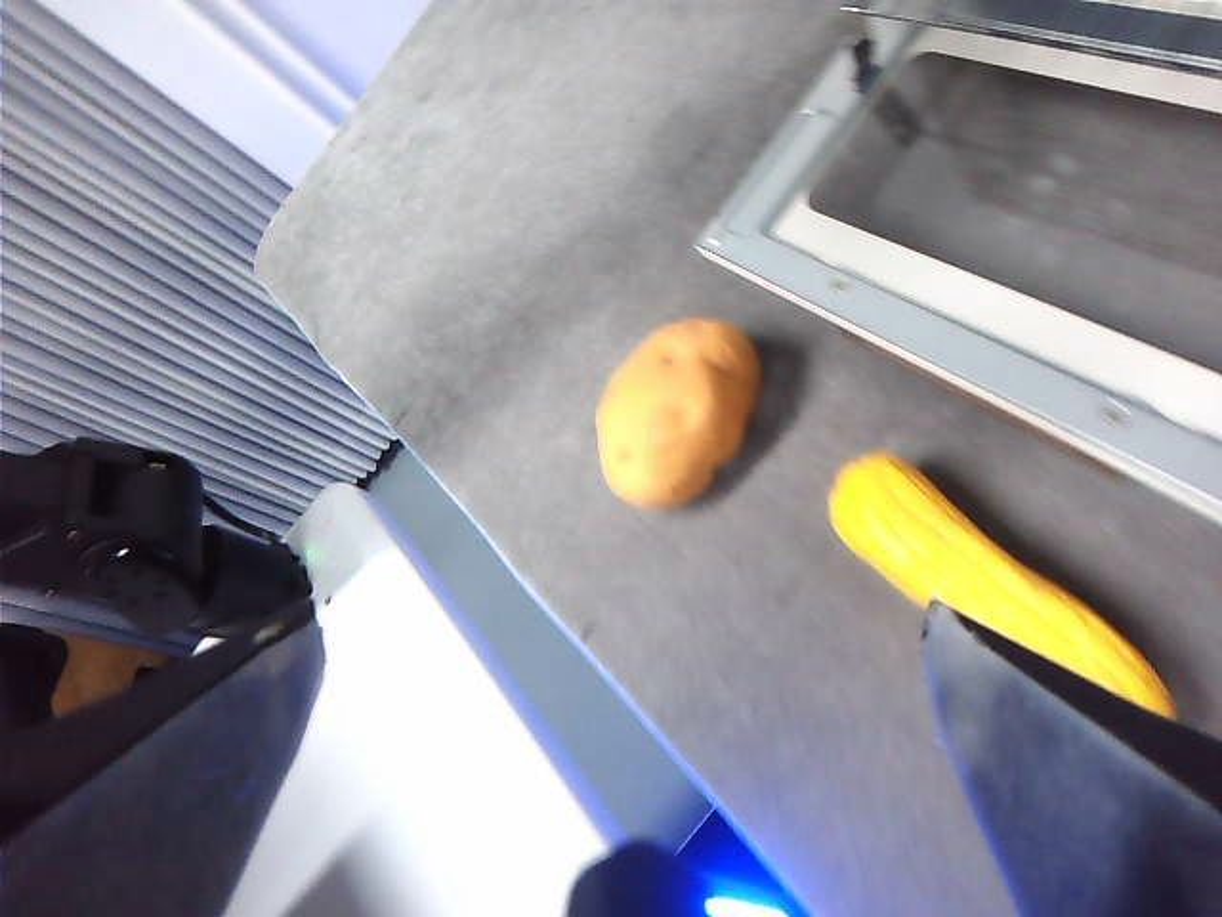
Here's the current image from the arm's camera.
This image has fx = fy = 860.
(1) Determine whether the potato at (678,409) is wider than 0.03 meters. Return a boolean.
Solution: true
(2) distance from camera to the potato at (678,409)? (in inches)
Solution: 14.5
